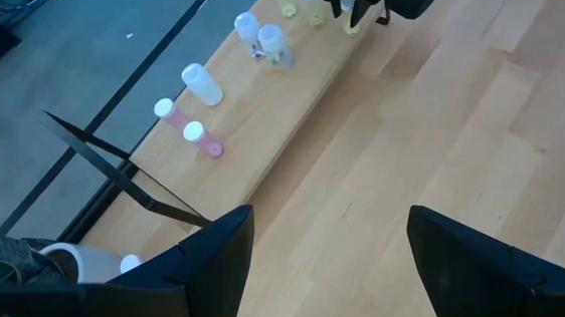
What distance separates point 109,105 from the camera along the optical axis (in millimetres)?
1889

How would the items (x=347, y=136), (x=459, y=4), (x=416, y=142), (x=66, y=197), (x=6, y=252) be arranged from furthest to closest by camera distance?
(x=66, y=197), (x=459, y=4), (x=347, y=136), (x=416, y=142), (x=6, y=252)

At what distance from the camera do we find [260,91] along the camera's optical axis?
475 millimetres

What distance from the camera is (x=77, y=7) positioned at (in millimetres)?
2374

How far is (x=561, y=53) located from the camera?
0.416 metres

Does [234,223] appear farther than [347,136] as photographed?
No

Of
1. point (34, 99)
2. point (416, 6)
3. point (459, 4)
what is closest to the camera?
point (416, 6)

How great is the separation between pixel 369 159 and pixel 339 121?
73mm

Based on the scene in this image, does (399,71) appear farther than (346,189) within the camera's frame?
Yes

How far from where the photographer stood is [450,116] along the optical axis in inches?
16.76

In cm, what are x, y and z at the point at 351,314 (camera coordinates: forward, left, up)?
(36.9, -8.1, -18.3)

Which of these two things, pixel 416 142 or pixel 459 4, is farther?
pixel 459 4

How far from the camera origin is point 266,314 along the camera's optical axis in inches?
15.61

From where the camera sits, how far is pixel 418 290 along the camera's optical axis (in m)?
0.358

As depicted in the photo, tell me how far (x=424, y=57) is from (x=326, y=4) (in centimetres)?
16.8

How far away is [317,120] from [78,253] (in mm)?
359

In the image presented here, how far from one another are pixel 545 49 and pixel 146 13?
2.230 meters

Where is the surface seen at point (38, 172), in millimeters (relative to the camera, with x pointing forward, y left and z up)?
(1851, 1339, -77)

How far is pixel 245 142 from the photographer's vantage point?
0.449 metres

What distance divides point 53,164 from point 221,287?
215.3 cm

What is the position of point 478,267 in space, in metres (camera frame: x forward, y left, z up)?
(0.067, -0.043, -0.024)

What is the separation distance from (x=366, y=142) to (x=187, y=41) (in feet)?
5.695

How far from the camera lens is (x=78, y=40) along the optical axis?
2218 mm
